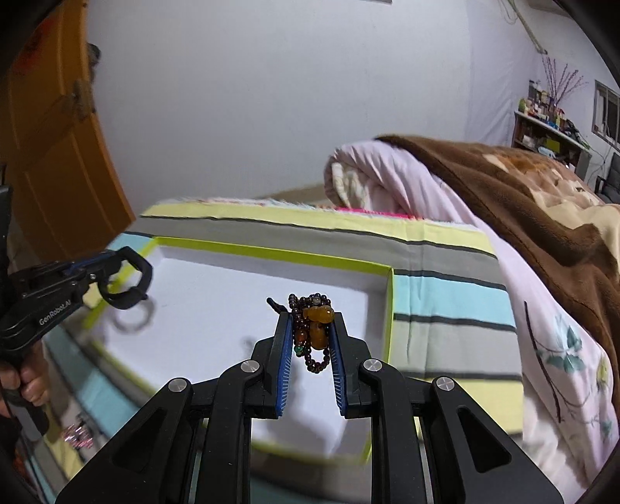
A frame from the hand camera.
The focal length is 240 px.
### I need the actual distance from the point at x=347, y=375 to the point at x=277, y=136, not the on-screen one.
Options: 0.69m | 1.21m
1.21m

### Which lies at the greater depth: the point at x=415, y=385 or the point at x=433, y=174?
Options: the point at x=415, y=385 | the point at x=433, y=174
the point at x=433, y=174

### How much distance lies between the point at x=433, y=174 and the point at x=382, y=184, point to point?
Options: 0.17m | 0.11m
0.11m

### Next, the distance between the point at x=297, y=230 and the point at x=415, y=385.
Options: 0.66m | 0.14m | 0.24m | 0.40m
0.24m

